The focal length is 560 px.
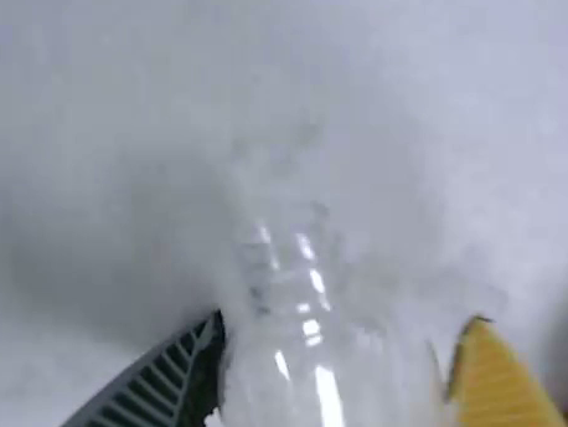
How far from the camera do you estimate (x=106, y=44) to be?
0.11 m

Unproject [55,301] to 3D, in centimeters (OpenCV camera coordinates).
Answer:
(-4.8, 1.8, 11.6)

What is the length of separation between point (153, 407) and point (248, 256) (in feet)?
0.13

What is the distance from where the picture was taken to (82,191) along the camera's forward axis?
4.42 inches

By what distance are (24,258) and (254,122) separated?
55mm

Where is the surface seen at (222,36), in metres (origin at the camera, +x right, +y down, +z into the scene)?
(-0.012, -0.036, 0.115)

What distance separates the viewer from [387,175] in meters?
0.13

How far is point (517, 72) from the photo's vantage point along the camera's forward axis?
137 millimetres

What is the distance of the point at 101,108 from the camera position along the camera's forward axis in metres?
0.11

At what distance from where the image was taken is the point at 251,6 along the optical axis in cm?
11.6

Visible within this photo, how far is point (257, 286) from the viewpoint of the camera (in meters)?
0.12

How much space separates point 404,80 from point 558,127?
44 millimetres

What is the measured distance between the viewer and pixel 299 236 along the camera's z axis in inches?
5.01

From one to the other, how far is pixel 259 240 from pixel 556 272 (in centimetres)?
8.0

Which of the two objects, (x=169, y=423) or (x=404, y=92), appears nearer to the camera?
(x=169, y=423)

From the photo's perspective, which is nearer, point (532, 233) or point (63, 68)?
point (63, 68)

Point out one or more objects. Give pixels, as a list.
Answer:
- bottle [303, 307]
